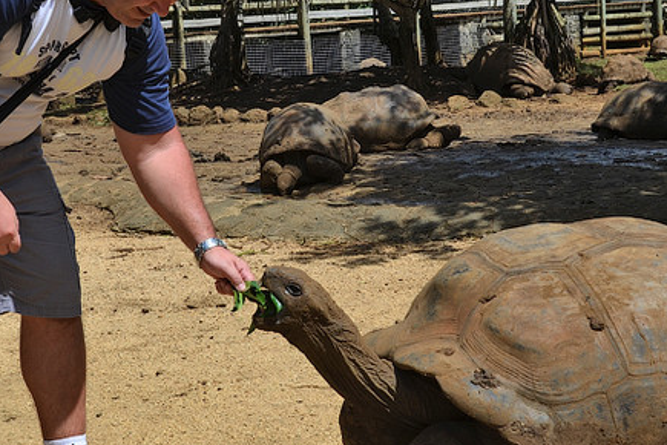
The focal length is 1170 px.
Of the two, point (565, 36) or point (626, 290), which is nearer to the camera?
point (626, 290)

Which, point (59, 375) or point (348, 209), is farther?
point (348, 209)

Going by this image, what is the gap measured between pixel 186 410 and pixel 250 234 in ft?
11.3

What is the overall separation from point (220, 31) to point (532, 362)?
1503 centimetres

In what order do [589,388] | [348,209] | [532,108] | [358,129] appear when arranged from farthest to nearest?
[532,108]
[358,129]
[348,209]
[589,388]

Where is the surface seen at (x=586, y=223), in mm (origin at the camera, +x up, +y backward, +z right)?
(-2, -3384, 736)

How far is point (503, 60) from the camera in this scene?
14.9m

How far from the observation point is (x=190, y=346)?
505 cm

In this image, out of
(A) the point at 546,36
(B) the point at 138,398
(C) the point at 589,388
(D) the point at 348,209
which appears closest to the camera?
(C) the point at 589,388

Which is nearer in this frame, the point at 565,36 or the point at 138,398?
the point at 138,398

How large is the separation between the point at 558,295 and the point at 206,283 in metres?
3.51

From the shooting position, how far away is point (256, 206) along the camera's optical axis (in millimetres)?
7890

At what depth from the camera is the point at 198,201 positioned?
320 cm

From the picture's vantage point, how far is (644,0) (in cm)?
2086

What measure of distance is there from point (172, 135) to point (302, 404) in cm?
134

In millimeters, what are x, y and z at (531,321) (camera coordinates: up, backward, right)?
(-252, -2961, 504)

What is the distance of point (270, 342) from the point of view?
5.04 m

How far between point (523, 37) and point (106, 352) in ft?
41.4

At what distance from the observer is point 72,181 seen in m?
9.40

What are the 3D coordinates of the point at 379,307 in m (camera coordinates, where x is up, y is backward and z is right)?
(-0.40, -5.52, 0.22)

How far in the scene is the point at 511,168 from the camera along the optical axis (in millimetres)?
8648

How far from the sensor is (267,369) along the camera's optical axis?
4.65m

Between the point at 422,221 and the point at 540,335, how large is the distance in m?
4.33
